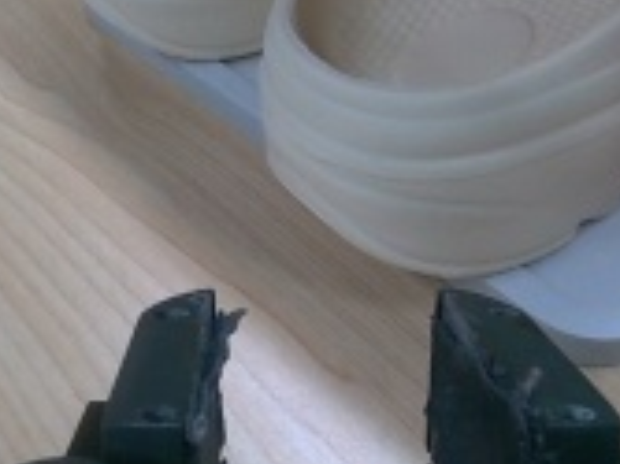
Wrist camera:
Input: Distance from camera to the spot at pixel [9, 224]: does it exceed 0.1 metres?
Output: Yep
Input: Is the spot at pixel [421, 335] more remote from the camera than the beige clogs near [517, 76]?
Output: Yep
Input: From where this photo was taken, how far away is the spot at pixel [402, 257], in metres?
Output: 0.191 metres
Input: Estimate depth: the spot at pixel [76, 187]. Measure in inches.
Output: 9.9 inches
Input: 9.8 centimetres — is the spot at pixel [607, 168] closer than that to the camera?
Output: Nope
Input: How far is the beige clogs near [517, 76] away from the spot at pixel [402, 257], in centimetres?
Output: 4.9 centimetres
